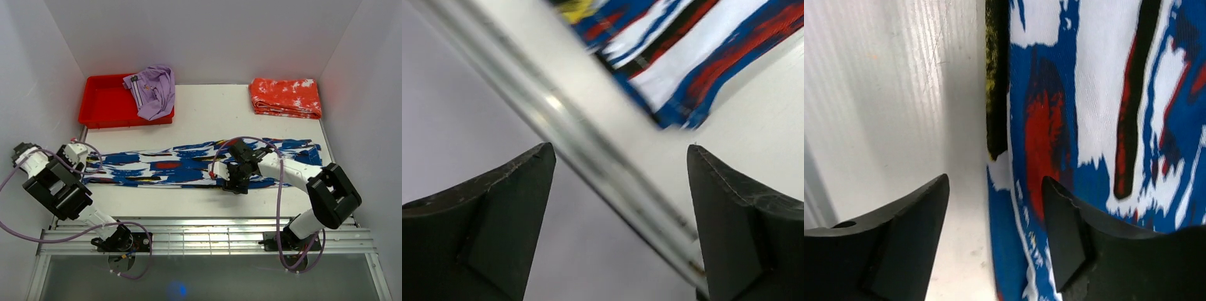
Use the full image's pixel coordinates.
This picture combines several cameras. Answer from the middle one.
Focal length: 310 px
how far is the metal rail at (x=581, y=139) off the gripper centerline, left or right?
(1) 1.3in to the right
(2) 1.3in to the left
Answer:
(2) 1.3in to the left
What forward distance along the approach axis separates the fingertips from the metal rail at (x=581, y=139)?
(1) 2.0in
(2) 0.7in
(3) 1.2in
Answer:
(1) 2.0in
